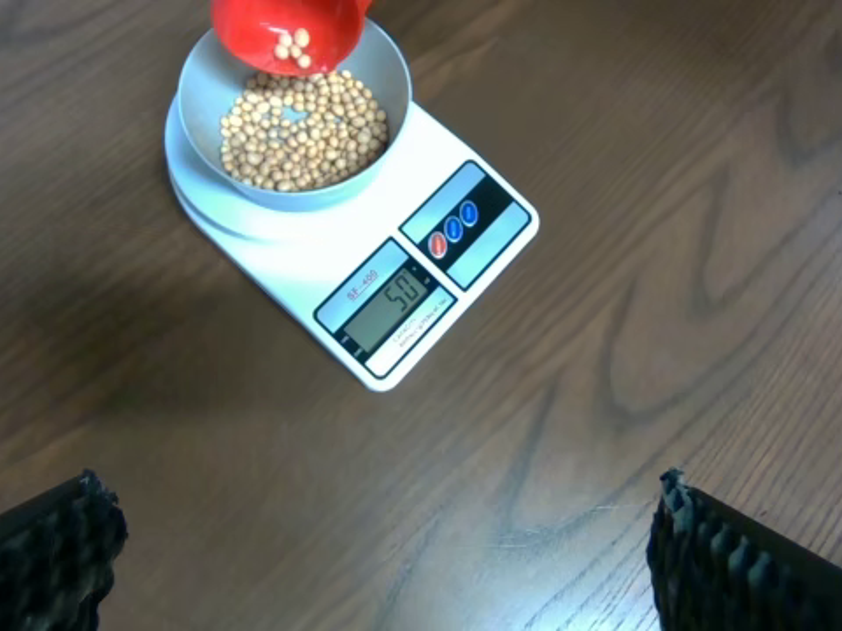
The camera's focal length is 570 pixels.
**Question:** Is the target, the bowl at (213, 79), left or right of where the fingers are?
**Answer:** Left.

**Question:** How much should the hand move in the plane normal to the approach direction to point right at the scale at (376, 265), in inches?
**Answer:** 0.3 in to the left; 1.9 in down.

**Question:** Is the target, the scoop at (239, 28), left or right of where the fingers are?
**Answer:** Left.

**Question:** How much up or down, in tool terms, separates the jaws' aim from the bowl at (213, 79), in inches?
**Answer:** 2.0 in up.

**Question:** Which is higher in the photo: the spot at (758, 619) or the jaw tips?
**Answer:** The jaw tips.

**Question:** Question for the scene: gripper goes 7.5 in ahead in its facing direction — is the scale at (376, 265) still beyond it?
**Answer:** Yes.

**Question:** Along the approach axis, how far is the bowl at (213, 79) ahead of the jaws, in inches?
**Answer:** 10.6 in.

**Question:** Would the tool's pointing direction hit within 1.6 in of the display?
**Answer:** No.

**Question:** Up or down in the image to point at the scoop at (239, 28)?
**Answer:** Up.

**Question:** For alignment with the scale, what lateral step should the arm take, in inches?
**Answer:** 0.3 in to the left.

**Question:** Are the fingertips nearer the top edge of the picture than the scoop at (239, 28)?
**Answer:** No.

